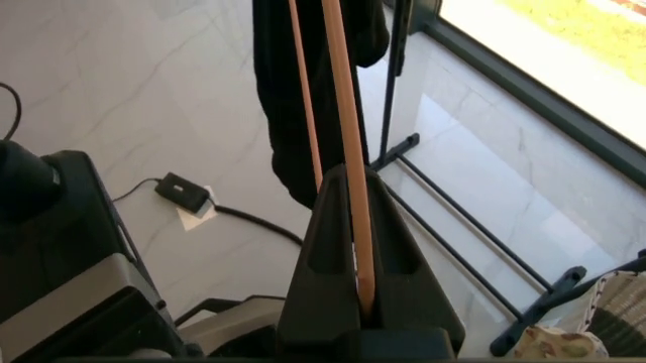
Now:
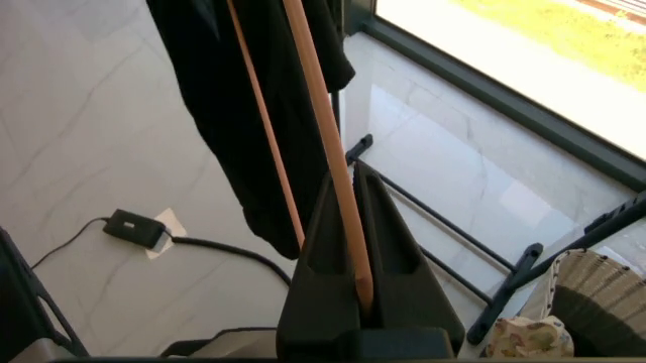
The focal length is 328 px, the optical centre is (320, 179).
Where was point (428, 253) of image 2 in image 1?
[463, 259]
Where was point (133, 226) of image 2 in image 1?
[182, 190]
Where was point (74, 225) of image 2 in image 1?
[129, 182]
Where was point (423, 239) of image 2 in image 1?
[457, 244]
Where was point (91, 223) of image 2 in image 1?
[145, 182]
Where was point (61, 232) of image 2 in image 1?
[117, 186]
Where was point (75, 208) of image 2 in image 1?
[132, 166]
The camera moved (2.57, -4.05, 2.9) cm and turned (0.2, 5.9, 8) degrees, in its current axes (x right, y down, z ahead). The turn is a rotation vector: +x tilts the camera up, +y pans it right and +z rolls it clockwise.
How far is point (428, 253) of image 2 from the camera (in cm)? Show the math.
In image 1: (463, 259)
Lens distortion: small
Without the rotation = (463, 259) rotated by (-0.2, -5.9, -8) degrees = (434, 239)
Shift in y = 239 - 253 = -14 px
Pixels from centre = 239 - 179 = 60 px
Depth = (focal length * move down - pixels from centre * move ahead) / shift = (328 * (-4.05) - 60 * 2.9) / (-14) = (-1328.4 - 174) / (-14) = -1502.4 / (-14) = 107.3 cm
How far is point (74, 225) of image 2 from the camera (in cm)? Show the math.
In image 1: (129, 182)
Lens distortion: small
Without the rotation = (129, 182) rotated by (-0.2, -5.9, -8) degrees = (83, 214)
Shift in y = 214 - 225 = -11 px
Pixels from centre = 214 - 179 = 35 px
Depth = (focal length * move down - pixels from centre * move ahead) / shift = (328 * (-4.05) - 35 * 2.9) / (-11) = (-1328.4 - 101.5) / (-11) = -1429.9 / (-11) = 130.0 cm
